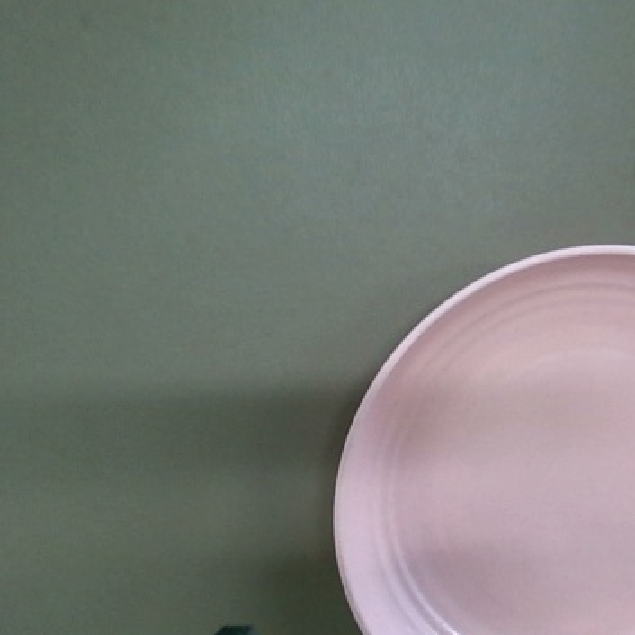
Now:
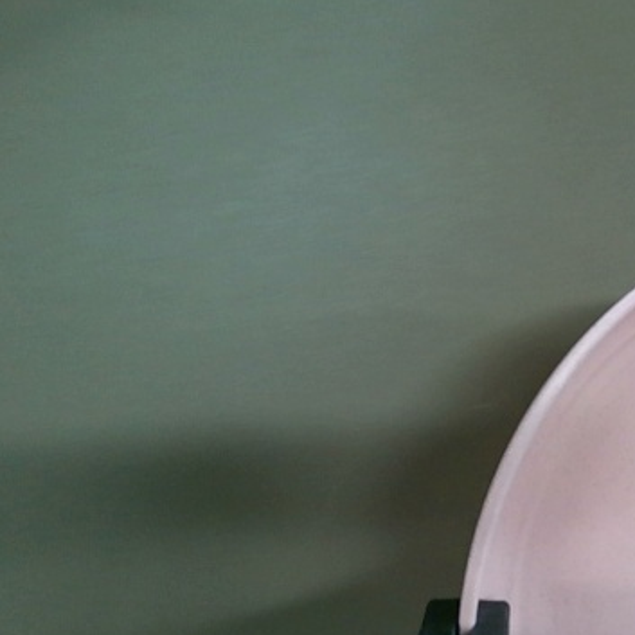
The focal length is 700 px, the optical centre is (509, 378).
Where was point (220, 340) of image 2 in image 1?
[466, 176]
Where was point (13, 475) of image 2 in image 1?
[315, 268]
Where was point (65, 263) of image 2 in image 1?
[360, 105]
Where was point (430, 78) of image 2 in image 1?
out of view
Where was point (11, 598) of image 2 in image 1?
[309, 361]
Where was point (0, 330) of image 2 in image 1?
[312, 154]
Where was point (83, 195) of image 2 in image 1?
[375, 51]
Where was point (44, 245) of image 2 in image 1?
[346, 90]
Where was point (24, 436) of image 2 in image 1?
[324, 238]
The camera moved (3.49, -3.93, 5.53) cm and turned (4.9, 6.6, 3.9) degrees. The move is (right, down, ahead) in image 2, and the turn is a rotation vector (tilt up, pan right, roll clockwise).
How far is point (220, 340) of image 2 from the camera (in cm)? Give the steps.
In image 1: (466, 176)
Lens distortion: small
Corrected for the turn = (466, 176) rotated by (-4.9, -6.6, -3.9) degrees = (374, 243)
Disparity in x = 374 - 220 = 154 px
Pixels from centre = 374 - 509 = -135 px
Depth = (focal length · move right - pixels from centre · move ahead) / disparity = (700 · 3.49 - (-135) · 5.53) / 154 = (2443 - (-746.55)) / 154 = 3189.55 / 154 = 20.7 cm
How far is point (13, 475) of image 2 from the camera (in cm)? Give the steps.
In image 1: (315, 268)
Lens distortion: small
Corrected for the turn = (315, 268) rotated by (-4.9, -6.6, -3.9) degrees = (222, 342)
Disparity in x = 222 - 13 = 209 px
Pixels from centre = 222 - 509 = -287 px
Depth = (focal length · move right - pixels from centre · move ahead) / disparity = (700 · 3.49 - (-287) · 5.53) / 209 = (2443 - (-1587.11)) / 209 = 4030.11 / 209 = 19.3 cm
